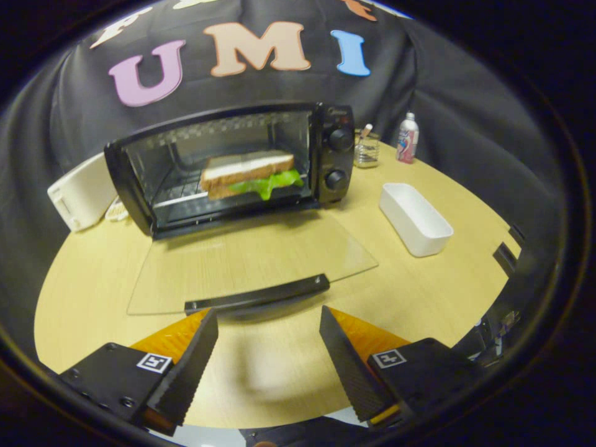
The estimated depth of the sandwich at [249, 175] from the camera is 235 millimeters.
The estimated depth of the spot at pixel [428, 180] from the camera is 503 millimeters.
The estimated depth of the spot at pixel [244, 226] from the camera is 309 millimeters.
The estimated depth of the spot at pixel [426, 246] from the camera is 248 millimeters.
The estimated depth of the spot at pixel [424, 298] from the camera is 207 millimeters.
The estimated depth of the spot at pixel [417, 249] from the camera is 259 millimeters.
